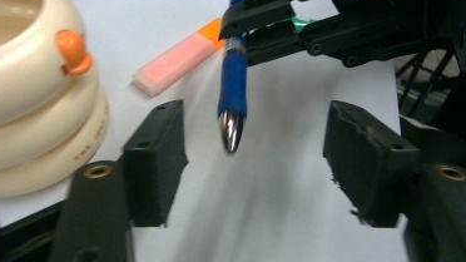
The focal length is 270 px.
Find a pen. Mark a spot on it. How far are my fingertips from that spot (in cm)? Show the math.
Where the fingertips would meet: pixel (253, 129), depth ~ 11.4 cm
Pen: pixel (233, 87), depth ~ 11.6 cm
Ahead = object depth - fingertip depth = 11.6 - 11.4 = 0.2 cm
Right of the fingertips ~ -0.8 cm
Down from the fingertips ~ -1.8 cm
Distance = sqrt(ahead**2 + right**2 + down**2) = sqrt(0.2**2 + (-0.8)**2 + (-1.8)**2) = 2.0 cm
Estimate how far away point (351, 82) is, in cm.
28.3
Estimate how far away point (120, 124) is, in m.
0.208
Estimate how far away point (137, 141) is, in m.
0.075
